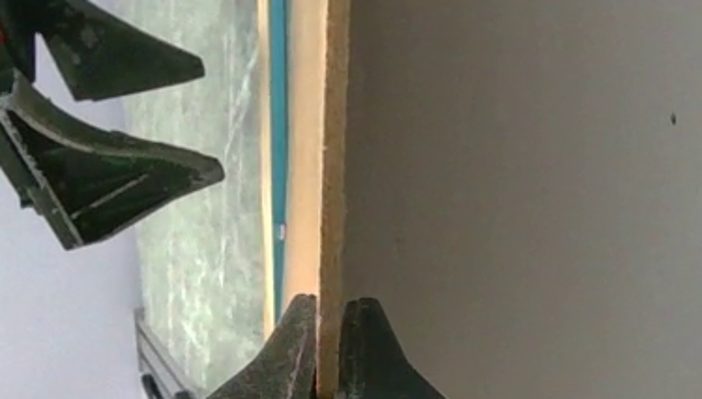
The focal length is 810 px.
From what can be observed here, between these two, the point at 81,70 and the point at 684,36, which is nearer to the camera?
the point at 684,36

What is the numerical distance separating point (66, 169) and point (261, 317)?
0.17 metres

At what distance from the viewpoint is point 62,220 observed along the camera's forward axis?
395 mm

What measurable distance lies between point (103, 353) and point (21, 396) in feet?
0.30

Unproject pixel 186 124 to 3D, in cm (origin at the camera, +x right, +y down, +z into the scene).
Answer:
(-12.6, -5.7, 62.9)

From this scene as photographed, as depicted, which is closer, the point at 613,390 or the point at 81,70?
the point at 613,390

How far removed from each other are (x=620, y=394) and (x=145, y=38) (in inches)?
13.21

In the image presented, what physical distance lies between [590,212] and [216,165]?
0.780 feet

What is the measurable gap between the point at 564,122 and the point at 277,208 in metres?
0.20

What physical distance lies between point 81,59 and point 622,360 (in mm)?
345

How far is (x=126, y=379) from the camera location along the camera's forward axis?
91.7cm

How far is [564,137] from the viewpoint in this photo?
0.781 ft

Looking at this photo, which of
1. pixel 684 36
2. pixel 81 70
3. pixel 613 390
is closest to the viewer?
pixel 684 36

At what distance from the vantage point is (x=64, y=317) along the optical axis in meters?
0.87

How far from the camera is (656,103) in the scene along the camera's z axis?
0.20m

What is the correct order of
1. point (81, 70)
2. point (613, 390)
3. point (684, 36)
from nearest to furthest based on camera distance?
point (684, 36) → point (613, 390) → point (81, 70)

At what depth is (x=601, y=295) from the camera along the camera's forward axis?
23.0 cm

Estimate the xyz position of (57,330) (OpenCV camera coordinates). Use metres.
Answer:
(-0.313, 0.140, 0.873)

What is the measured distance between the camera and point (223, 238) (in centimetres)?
57.1

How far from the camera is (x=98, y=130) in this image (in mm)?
384

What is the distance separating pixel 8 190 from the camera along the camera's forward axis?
833 mm

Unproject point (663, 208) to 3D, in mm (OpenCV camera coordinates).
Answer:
(81, 2, 207)
